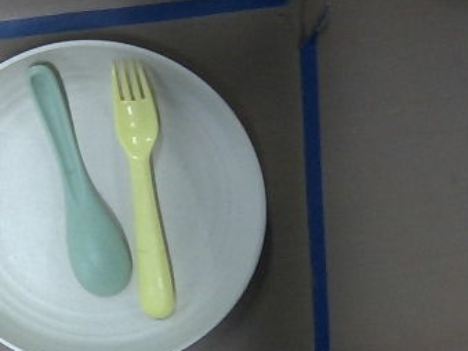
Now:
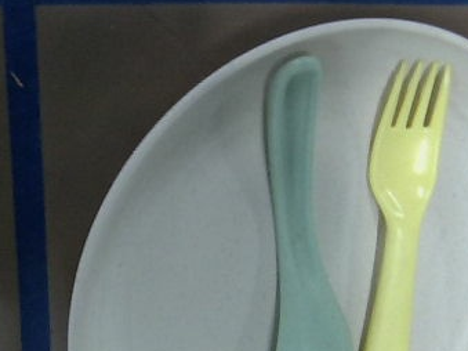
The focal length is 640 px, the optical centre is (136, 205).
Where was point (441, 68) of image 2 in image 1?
[135, 63]
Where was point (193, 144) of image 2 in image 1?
[0, 118]
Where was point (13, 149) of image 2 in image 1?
out of view
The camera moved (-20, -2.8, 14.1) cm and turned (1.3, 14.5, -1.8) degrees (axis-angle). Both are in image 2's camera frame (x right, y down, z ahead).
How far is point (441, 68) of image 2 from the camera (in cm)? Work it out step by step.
In image 1: (135, 63)
Lens distortion: small
Without the rotation = (135, 63) rotated by (-1.3, -14.5, 1.8) degrees = (-26, 71)
Disparity in x = -26 - 441 = -467 px
Pixels from centre = -26 - 136 = -162 px
Depth = (focal length · move right - pixels from centre · move ahead) / disparity = (640 · (-20) - (-162) · 14.1) / (-467) = (-12800 - (-2284.2)) / (-467) = -10515.8 / (-467) = 22.5 cm
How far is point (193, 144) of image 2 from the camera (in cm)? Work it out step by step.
In image 1: (0, 118)
Lens distortion: small
Without the rotation = (0, 118) rotated by (-1.3, -14.5, 1.8) degrees = (-179, 118)
Disparity in x = -179 - 193 = -372 px
Pixels from centre = -179 - 136 = -315 px
Depth = (focal length · move right - pixels from centre · move ahead) / disparity = (640 · (-20) - (-315) · 14.1) / (-372) = (-12800 - (-4441.5)) / (-372) = -8358.5 / (-372) = 22.5 cm
